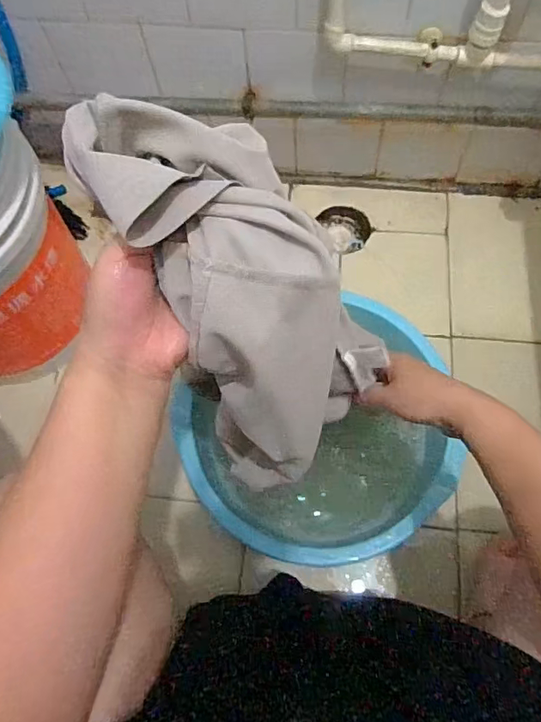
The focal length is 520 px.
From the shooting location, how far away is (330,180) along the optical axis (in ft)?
3.247

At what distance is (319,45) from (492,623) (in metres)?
0.824

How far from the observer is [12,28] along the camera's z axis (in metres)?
0.741

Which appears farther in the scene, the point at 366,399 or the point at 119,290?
the point at 366,399

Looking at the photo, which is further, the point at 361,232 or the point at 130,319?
the point at 361,232

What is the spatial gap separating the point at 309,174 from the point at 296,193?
0.044 m

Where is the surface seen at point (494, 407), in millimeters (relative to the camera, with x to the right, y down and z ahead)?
(176, 36, 403)

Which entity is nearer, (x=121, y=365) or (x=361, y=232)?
(x=121, y=365)

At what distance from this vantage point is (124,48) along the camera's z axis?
2.499 feet

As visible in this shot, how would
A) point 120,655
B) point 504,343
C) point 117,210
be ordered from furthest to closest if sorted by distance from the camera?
point 504,343 > point 120,655 > point 117,210

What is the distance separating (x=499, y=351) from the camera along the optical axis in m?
0.840

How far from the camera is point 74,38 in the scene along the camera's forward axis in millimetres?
751

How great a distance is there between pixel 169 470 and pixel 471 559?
1.459 feet

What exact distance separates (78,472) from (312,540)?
0.410 m

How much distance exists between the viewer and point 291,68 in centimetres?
74.9

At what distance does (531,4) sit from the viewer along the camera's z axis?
61.9 centimetres

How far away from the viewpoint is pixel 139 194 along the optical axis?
24.9 cm

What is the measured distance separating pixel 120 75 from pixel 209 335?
0.694 meters

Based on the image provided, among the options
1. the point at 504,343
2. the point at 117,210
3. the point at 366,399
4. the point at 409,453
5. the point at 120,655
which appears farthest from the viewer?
the point at 504,343

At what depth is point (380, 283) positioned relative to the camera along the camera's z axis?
905 millimetres

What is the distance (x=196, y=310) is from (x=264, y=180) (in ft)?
0.278

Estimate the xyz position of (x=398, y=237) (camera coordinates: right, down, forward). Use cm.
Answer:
(23.6, -22.9, 93.0)

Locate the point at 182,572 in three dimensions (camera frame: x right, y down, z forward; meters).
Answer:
(-0.122, 0.295, 0.763)
